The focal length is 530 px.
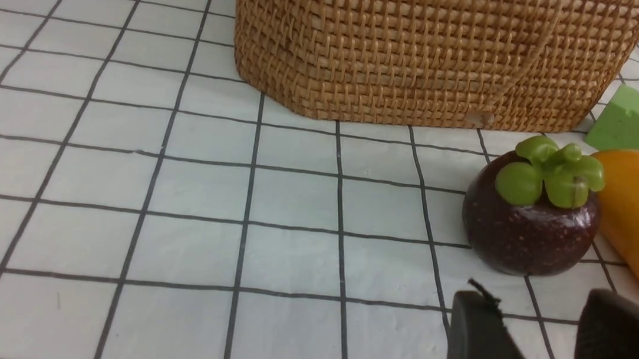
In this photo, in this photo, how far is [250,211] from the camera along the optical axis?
274 mm

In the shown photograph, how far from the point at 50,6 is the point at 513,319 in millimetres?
354

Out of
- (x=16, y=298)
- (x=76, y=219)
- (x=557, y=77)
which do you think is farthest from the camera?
(x=557, y=77)

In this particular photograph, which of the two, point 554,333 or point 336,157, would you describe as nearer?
point 554,333

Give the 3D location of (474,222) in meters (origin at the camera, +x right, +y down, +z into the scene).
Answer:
(0.078, 0.022, 0.266)

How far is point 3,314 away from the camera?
0.213 metres

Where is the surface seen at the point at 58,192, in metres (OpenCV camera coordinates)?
(-0.126, 0.007, 0.261)

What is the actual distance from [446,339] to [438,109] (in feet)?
0.511

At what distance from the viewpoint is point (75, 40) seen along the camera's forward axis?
34.9 centimetres

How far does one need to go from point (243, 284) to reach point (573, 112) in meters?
0.254

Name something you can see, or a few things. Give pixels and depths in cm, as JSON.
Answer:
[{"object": "mangosteen", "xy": [529, 223], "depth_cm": 24.9}]

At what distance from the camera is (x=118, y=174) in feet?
0.906

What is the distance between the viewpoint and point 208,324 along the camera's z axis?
22.6 cm

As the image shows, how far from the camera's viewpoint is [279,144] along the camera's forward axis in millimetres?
315

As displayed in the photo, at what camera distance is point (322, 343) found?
228 millimetres

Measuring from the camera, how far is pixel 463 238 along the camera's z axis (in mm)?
288

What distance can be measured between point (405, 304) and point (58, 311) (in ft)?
0.494

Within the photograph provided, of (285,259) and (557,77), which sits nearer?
(285,259)
